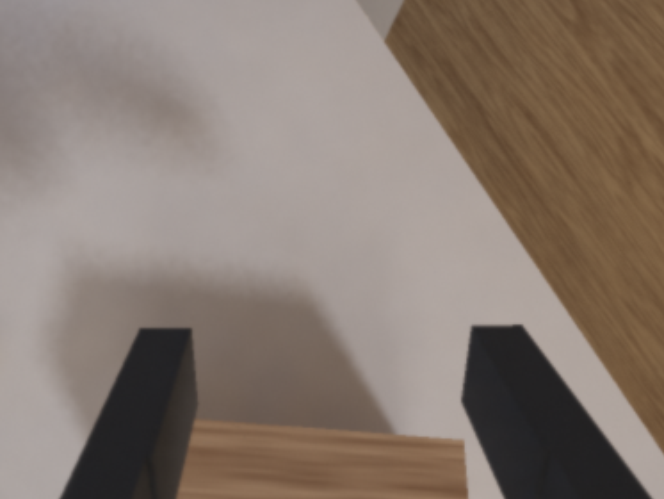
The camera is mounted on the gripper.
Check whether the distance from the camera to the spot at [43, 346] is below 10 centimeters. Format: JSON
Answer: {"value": false}
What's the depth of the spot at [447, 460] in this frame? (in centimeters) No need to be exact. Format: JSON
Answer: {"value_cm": 18}
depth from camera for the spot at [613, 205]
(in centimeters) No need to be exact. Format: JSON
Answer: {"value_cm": 52}
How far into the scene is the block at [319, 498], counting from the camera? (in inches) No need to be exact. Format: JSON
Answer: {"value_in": 6}
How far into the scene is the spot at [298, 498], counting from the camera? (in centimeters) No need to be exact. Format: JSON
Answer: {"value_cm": 16}
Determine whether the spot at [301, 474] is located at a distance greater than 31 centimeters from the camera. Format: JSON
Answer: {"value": false}
